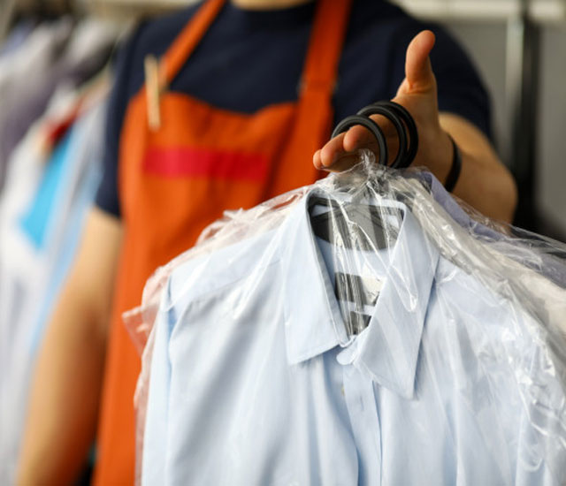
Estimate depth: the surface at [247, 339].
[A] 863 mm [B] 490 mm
[A] 863 mm
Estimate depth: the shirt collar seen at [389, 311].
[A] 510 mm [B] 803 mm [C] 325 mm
[B] 803 mm
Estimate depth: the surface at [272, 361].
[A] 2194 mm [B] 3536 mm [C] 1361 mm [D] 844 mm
[D] 844 mm
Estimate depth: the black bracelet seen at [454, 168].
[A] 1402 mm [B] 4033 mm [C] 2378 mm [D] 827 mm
[D] 827 mm
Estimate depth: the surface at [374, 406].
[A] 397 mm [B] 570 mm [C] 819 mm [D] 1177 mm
[C] 819 mm
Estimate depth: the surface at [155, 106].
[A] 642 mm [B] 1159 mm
[B] 1159 mm
